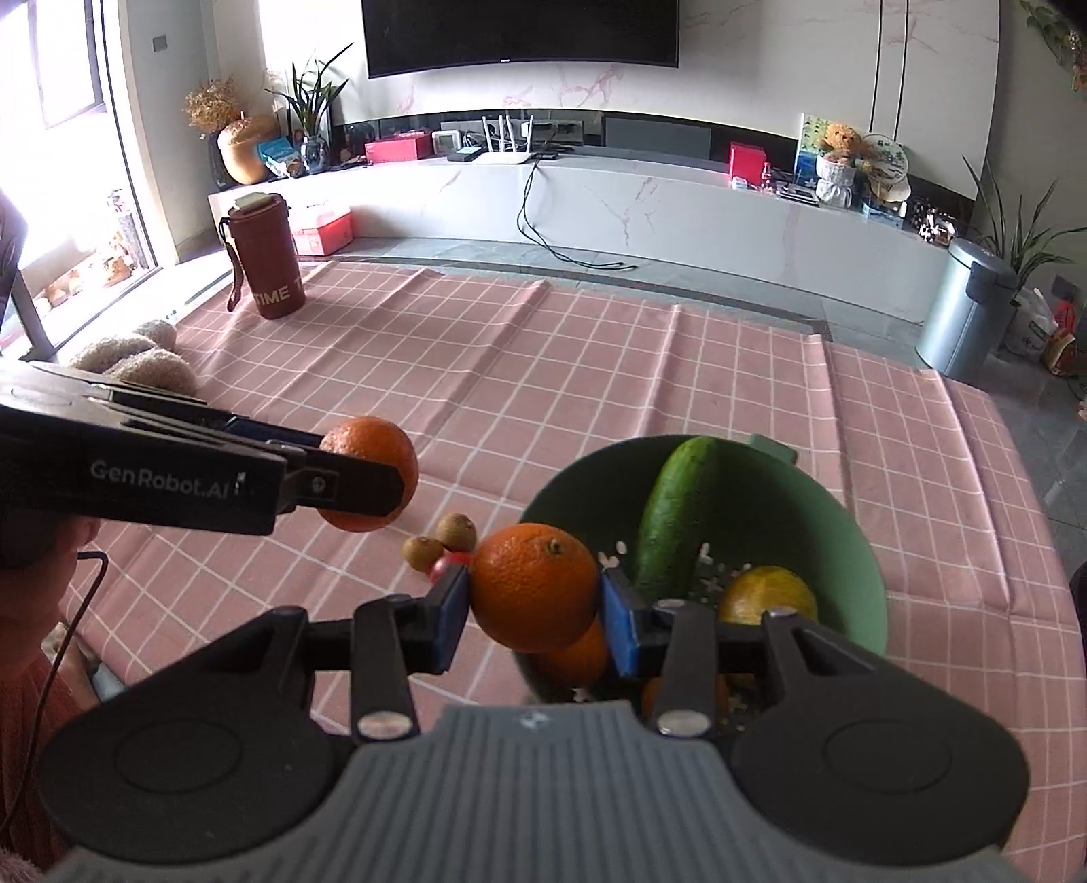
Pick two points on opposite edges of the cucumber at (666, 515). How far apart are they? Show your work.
Actual size ≈ 3.6 cm
Edges: (643, 510), (708, 526)
Size in pixels = sqrt((708 - 643)^2 + (526 - 510)^2) = 67 px
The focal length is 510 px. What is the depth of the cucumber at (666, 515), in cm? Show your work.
Distance from the camera = focal length * actual size / size in pixels = 510 * 3.6 / 67 = 27.4 cm
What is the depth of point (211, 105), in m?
1.62
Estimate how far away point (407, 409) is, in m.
0.45
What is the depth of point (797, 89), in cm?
122.4
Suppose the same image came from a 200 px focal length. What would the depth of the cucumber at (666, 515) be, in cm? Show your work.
Distance from the camera = focal length * actual size / size in pixels = 200 * 3.6 / 67 = 10.7 cm
